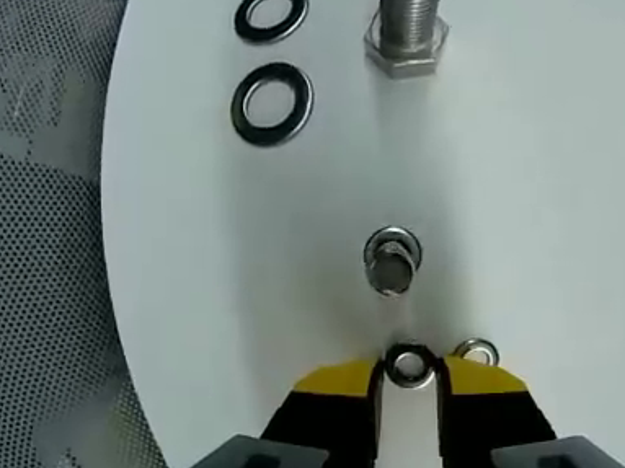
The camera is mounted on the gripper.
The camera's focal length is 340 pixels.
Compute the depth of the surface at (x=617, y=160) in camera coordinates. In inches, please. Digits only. 3.9
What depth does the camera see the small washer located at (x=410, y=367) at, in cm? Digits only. 11.8
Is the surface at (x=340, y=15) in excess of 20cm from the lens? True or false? False
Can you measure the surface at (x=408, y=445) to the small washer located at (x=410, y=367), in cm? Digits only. 3.9
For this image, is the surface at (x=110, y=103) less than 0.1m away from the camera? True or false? False
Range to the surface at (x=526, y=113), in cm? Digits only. 10.8
